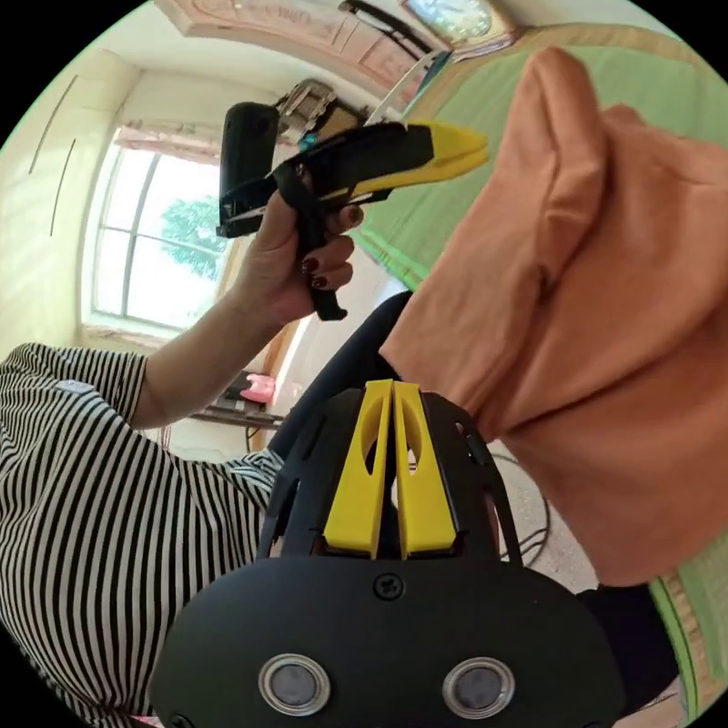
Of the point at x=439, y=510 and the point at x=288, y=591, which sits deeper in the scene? The point at x=439, y=510.
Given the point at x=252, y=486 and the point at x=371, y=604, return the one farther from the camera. The point at x=252, y=486.
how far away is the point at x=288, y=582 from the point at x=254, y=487 About 31.3cm.
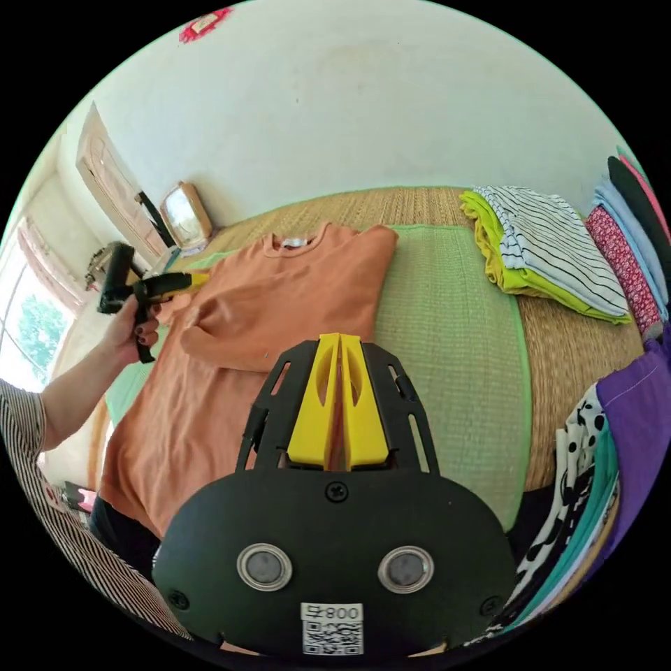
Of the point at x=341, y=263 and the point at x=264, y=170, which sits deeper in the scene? The point at x=264, y=170.
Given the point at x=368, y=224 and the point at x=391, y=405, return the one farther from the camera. The point at x=368, y=224.
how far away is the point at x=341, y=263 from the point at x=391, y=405 About 30.8cm.
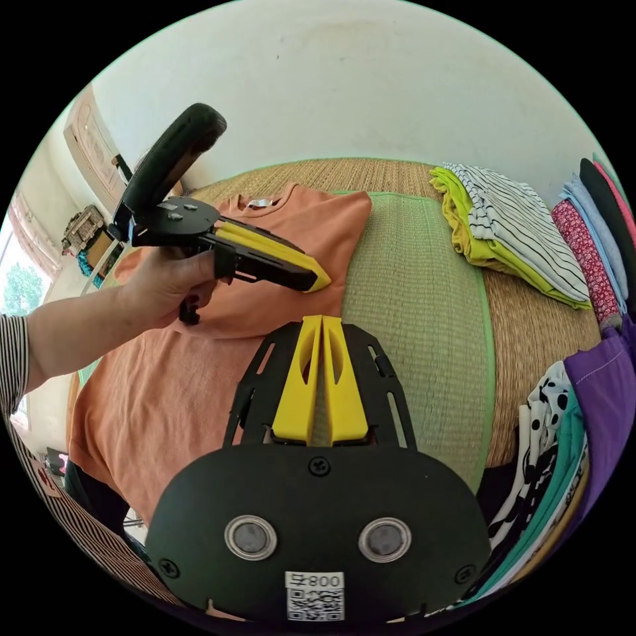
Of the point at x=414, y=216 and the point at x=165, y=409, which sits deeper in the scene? The point at x=414, y=216.
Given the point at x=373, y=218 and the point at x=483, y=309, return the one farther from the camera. The point at x=373, y=218.
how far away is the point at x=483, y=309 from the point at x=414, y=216 About 20.9cm.
